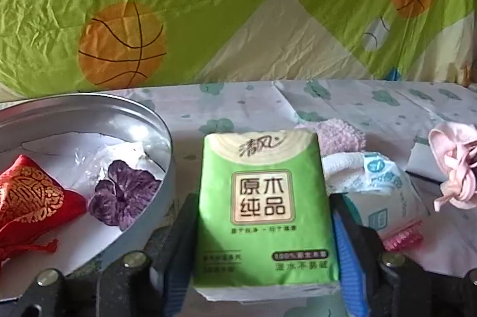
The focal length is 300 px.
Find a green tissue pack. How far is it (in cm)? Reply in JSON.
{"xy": [265, 230], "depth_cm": 9.8}
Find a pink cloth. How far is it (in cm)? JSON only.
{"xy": [455, 144], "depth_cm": 14.1}
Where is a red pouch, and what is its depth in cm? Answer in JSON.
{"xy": [25, 202], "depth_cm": 16.9}
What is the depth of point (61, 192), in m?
0.199
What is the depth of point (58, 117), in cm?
29.0
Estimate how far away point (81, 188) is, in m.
0.225
